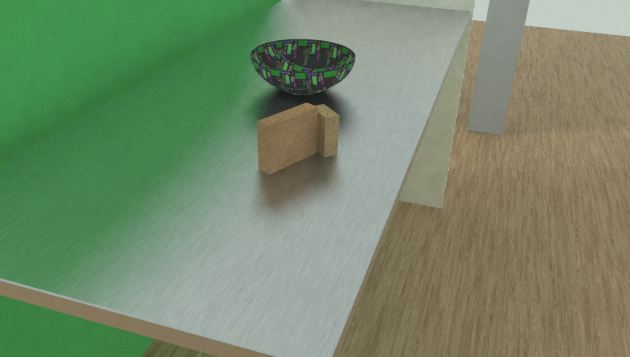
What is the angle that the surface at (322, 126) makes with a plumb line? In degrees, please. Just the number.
0
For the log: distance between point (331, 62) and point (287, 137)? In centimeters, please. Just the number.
46
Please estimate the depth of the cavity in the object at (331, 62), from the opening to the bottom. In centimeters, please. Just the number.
7
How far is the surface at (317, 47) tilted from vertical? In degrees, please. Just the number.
17
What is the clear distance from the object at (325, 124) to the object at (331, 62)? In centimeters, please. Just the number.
17
